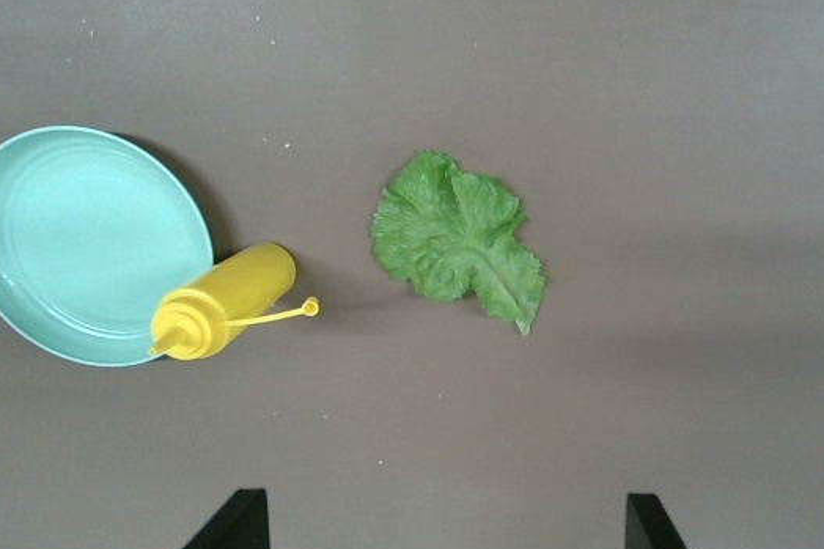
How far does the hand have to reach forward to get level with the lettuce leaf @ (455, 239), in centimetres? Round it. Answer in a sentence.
Only counting the approach direction, the lettuce leaf @ (455, 239) is forward of the fingertip plane by 34cm.
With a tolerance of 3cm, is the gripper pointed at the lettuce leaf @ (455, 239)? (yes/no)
No.
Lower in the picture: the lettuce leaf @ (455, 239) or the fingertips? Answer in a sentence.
The fingertips are lower in the picture.
